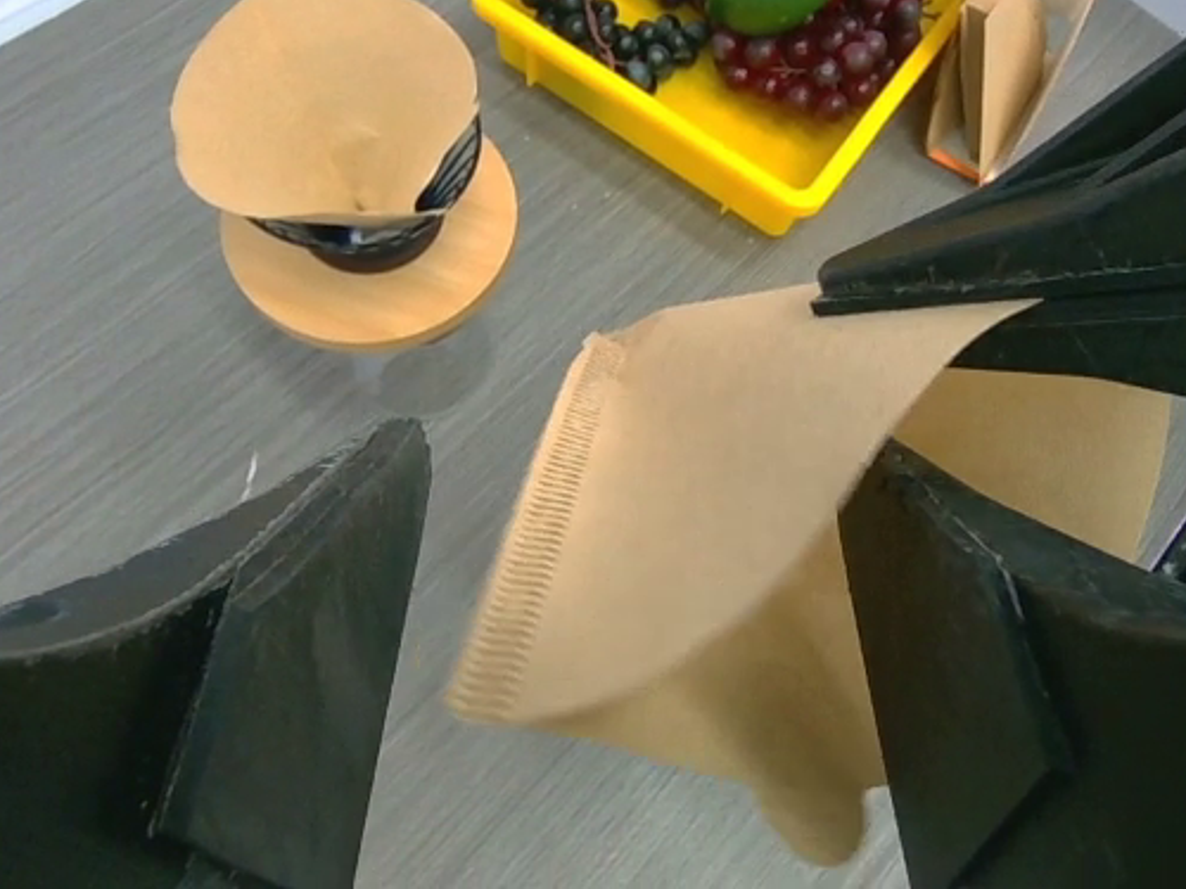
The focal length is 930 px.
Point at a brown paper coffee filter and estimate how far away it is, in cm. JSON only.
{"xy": [328, 93], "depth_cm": 36.0}
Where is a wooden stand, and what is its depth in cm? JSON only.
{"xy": [406, 307], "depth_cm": 36.8}
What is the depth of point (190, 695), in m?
0.071
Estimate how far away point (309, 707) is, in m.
0.096
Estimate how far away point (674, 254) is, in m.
0.557
